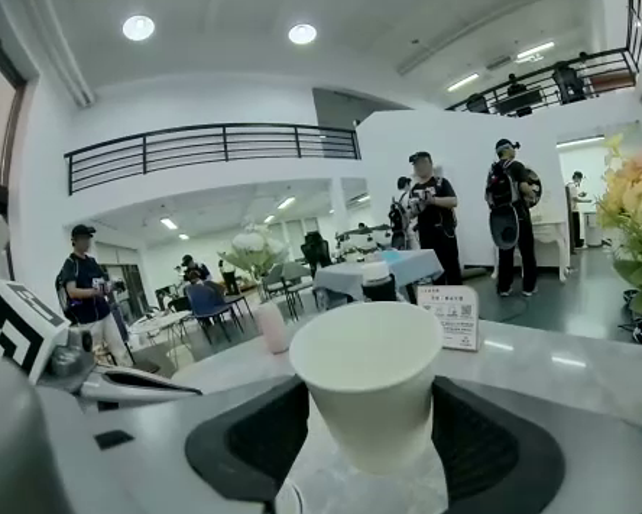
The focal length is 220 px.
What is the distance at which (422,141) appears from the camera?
324.3cm

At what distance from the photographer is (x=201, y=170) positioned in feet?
12.004

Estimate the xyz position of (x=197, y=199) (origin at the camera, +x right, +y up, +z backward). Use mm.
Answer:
(-2304, 1068, -3915)

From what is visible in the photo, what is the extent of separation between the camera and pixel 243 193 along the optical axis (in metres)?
4.263

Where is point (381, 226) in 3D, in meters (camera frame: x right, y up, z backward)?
(1.089, 0.572, -3.902)

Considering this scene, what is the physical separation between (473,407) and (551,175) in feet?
11.216

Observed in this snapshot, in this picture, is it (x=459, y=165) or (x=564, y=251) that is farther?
(x=459, y=165)

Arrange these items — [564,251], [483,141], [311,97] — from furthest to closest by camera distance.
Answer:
1. [311,97]
2. [483,141]
3. [564,251]

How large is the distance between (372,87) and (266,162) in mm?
3469

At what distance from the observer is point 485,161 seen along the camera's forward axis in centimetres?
242.6

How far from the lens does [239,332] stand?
2.996m

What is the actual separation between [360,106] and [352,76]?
79.5 centimetres

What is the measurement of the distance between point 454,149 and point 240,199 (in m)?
4.049

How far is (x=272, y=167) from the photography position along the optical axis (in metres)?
4.097

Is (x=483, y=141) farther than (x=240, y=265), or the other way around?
(x=483, y=141)

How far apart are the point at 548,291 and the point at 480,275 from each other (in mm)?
1126

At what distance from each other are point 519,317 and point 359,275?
1515 millimetres

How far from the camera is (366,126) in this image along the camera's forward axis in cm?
435.7

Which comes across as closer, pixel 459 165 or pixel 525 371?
pixel 525 371

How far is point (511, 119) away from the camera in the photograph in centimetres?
205.3

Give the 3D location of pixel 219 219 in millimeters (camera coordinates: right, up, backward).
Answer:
(-2342, 863, -4964)

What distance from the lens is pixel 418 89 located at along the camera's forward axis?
511.1 centimetres

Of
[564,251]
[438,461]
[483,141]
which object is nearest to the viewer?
[438,461]
